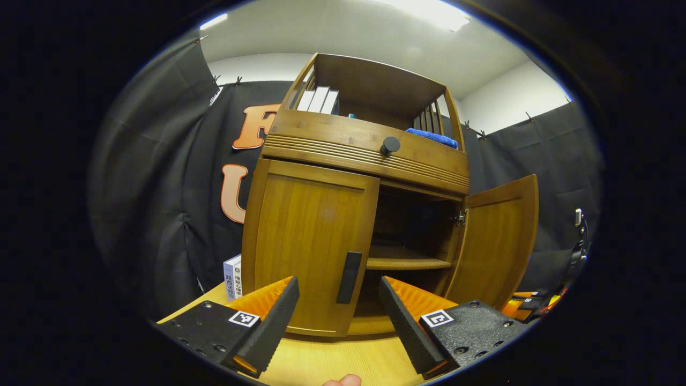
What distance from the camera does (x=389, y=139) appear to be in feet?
1.14

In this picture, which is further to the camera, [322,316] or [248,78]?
[248,78]

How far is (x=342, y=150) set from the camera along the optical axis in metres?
0.37

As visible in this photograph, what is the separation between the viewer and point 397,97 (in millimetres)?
676

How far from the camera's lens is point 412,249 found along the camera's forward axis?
0.61 metres

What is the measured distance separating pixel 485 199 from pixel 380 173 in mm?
279

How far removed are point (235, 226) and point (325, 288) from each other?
65.7 cm

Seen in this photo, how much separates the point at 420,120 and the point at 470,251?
2.372 ft

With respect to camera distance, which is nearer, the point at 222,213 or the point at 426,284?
the point at 426,284

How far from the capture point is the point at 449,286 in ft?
1.12

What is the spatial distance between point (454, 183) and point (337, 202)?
12.56 inches

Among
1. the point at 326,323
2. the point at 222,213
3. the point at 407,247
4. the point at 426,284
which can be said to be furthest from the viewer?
the point at 222,213

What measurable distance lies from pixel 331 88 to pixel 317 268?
2.816ft

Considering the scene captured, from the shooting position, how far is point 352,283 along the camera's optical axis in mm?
318

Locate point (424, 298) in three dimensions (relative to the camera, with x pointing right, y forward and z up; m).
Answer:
(0.060, 0.092, -0.086)

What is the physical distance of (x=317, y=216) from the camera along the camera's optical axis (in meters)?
0.35

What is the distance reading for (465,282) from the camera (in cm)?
29.2

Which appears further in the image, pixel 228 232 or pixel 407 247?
pixel 228 232

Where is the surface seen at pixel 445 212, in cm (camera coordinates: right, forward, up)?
(32.8, 47.3, -6.1)

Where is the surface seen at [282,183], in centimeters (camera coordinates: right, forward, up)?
(-12.3, 34.2, 2.8)

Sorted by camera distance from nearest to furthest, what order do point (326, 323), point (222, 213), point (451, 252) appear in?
point (326, 323) → point (451, 252) → point (222, 213)

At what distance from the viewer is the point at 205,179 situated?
705mm

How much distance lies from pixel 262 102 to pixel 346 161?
2.611 feet
